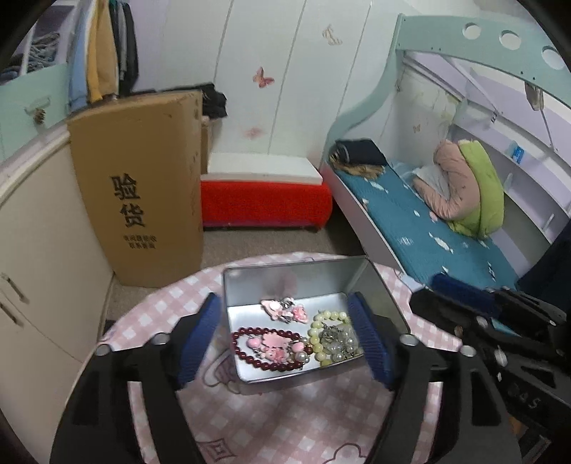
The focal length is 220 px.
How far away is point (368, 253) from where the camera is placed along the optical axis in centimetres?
101.3

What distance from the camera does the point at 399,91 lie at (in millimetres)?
1164

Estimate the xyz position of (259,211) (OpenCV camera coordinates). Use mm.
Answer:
(-157, -155, 1238)

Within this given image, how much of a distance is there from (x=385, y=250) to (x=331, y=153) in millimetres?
795

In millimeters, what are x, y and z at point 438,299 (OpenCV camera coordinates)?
(82, 33, 96)

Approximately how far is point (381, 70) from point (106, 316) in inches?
83.40

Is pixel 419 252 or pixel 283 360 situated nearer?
pixel 283 360

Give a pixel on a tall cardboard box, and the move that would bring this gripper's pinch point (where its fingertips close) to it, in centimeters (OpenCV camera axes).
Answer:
(142, 186), offset (-47.4, -20.9, 46.8)

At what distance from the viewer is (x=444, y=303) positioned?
3.69 inches

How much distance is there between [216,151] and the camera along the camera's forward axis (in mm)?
1285

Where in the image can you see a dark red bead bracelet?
(249,358)

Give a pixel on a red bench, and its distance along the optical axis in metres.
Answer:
(264, 203), 1.205 metres

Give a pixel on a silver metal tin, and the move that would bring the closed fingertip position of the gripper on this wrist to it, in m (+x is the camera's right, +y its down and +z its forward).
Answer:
[285, 275], offset (-0.001, -0.003, 0.067)

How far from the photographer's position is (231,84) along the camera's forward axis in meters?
1.009

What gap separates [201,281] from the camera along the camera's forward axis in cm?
23.4

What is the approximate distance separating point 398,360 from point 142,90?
1.412m

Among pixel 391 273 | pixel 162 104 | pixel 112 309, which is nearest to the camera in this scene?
pixel 391 273

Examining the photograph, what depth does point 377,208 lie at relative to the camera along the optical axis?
1039mm

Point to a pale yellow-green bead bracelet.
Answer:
(323, 336)

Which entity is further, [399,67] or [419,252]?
[399,67]

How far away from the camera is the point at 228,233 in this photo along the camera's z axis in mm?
1319

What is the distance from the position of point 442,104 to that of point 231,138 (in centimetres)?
170.6
